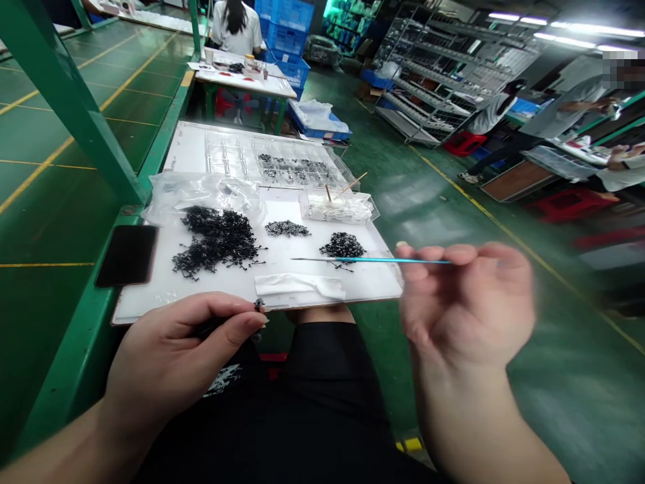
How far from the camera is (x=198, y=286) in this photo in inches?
13.65

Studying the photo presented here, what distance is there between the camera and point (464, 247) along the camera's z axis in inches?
7.30

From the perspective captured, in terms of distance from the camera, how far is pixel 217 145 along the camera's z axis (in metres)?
0.664

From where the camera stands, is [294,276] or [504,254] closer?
[504,254]

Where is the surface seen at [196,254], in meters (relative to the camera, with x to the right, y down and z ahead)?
(-0.252, 0.032, 0.379)

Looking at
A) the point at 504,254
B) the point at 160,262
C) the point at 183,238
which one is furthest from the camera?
the point at 183,238

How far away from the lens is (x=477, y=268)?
183 millimetres

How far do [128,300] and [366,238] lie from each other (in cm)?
56.2

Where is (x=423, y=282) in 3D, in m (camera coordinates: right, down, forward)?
(0.092, 0.050, 0.216)

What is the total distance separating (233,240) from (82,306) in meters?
0.281

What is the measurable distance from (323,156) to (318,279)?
0.700 metres

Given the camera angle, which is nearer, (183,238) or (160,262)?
(160,262)

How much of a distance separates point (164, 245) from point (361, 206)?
1.686ft

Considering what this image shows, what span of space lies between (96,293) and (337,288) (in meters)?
0.438

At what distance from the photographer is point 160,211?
0.391 metres

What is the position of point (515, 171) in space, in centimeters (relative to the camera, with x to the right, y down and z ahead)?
(238.4, -118.3, 311.6)

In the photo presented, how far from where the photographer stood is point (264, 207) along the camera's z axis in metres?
0.545

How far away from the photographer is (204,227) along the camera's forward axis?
419mm

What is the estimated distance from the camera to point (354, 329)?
499 millimetres

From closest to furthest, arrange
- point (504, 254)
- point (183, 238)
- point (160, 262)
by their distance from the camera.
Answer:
1. point (504, 254)
2. point (160, 262)
3. point (183, 238)

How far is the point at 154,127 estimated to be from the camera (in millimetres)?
621

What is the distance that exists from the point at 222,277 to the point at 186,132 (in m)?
0.728
